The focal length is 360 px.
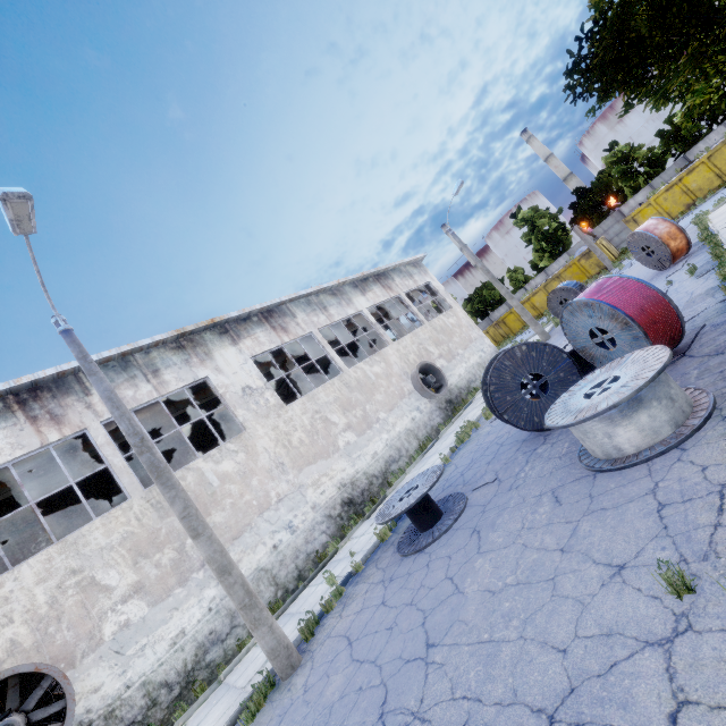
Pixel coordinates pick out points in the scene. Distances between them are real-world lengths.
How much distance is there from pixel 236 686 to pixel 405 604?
17.2 feet

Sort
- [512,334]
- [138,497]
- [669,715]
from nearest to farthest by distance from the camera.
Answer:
[669,715] → [138,497] → [512,334]

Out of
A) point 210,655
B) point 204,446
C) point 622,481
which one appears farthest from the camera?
point 204,446

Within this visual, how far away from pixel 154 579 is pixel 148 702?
2.64 metres

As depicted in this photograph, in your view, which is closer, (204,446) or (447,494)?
(447,494)

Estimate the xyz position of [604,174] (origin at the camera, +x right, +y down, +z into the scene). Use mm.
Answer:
(26251, -20569, 39531)

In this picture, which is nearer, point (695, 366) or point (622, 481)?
point (622, 481)

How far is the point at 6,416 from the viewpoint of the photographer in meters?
10.3

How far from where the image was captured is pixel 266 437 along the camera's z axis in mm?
13930

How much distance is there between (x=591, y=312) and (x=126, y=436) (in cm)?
1010

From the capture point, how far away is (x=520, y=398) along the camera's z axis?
8375mm

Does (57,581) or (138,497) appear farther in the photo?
(138,497)

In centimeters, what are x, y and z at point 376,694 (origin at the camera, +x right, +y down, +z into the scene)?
(17, 430, 470)

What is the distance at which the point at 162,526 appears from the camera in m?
10.8

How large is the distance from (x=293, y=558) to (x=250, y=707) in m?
5.77

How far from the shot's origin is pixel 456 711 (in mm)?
3641

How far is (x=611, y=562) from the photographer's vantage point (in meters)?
3.91

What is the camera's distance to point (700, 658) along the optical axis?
2.61 metres

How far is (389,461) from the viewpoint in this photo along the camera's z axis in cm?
1630

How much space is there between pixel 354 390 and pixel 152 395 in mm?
8422

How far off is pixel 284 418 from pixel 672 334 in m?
12.3

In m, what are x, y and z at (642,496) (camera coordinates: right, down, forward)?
(3.44, 1.64, 4.46)

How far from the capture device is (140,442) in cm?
761
